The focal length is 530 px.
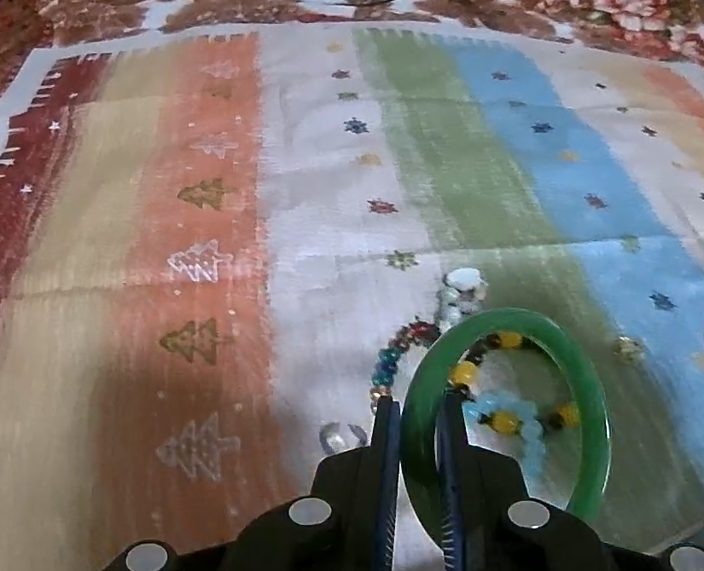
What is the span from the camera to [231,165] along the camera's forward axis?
41.1 cm

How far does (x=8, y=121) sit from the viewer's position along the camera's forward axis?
0.446 meters

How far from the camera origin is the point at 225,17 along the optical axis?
631mm

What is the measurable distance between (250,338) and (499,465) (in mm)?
225

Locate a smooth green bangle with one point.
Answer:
(588, 398)

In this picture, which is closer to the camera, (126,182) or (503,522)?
(503,522)

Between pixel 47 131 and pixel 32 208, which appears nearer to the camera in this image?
pixel 32 208

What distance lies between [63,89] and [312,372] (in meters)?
0.462

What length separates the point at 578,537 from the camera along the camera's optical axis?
0.066 meters

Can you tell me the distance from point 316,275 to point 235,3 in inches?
21.05

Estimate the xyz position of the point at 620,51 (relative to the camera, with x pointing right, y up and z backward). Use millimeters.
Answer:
(429, 389, -715)

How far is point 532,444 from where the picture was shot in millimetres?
257

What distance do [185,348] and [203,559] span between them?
0.745 feet

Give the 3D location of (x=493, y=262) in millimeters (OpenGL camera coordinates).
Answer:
(98, 16, -355)

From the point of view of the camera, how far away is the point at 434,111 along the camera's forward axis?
499mm

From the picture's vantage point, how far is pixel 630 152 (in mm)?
481

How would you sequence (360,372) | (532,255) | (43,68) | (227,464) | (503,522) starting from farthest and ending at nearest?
(43,68) → (532,255) → (360,372) → (227,464) → (503,522)

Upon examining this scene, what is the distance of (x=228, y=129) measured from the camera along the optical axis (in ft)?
1.465
